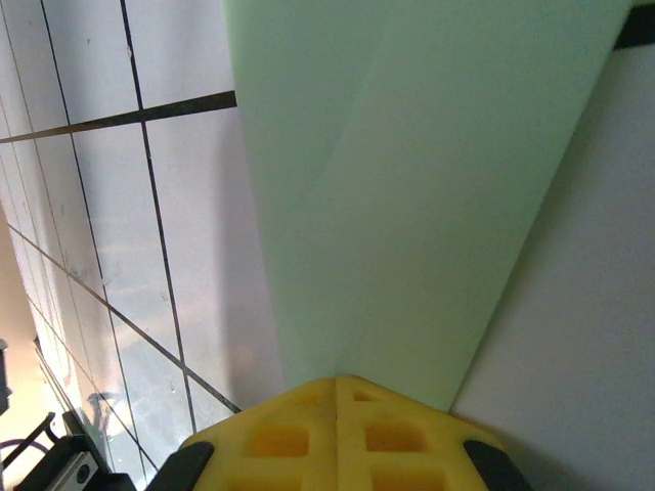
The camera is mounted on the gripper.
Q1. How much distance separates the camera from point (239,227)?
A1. 4.4 inches

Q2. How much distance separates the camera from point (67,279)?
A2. 12.4 inches

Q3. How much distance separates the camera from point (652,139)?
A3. 1.7 inches

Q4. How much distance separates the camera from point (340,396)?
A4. 3.1 inches

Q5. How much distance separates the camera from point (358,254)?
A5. 3.2 inches

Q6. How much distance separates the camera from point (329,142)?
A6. 3.1 inches

